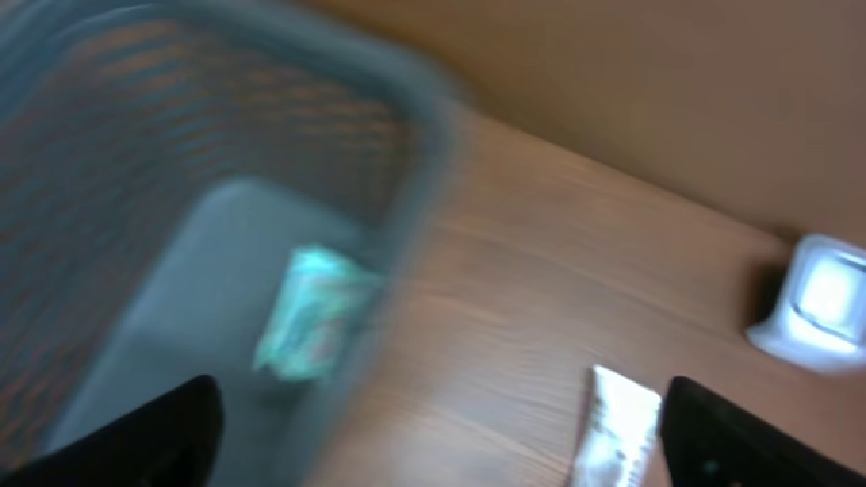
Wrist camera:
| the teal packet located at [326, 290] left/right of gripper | left |
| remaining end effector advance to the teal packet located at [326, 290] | 0.327 m |
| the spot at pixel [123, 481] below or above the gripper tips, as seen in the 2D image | below |
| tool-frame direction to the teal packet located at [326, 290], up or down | down |
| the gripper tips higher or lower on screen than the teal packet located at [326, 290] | lower |
